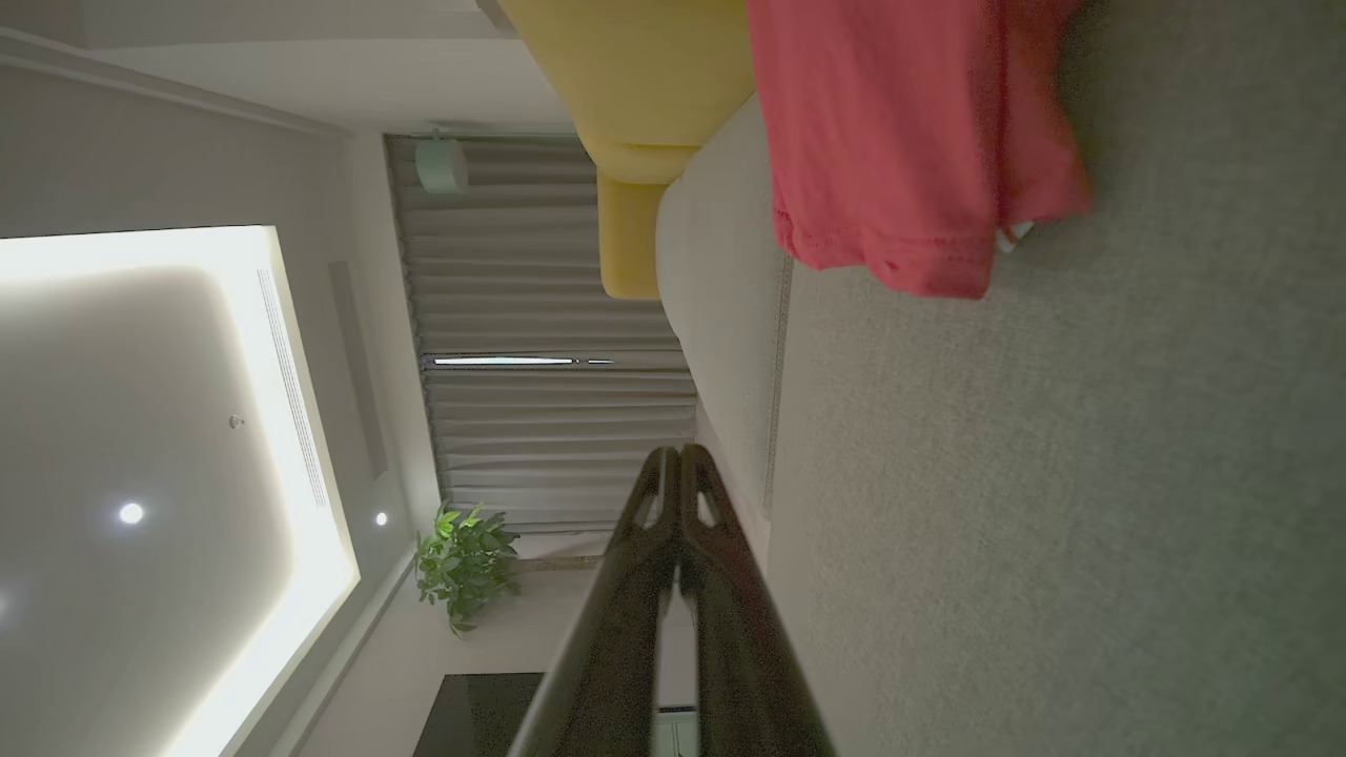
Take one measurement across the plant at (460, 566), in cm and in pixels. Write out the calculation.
Physical span: about 75.4 cm
Edges: (420, 597), (506, 531)
Span in pixels = sqrt((506 - 420)^2 + (597 - 531)^2) = 108 px
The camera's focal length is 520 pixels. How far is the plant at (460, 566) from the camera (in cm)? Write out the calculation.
Distance = focal length * physical span / span in pixels = 520 * 75.4 / 108 = 363.0 cm
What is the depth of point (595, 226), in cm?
349.2
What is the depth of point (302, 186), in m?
2.82
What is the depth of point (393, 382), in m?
3.68
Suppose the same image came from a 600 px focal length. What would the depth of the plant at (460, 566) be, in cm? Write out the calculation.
Distance = focal length * physical span / span in pixels = 600 * 75.4 / 108 = 418.9 cm
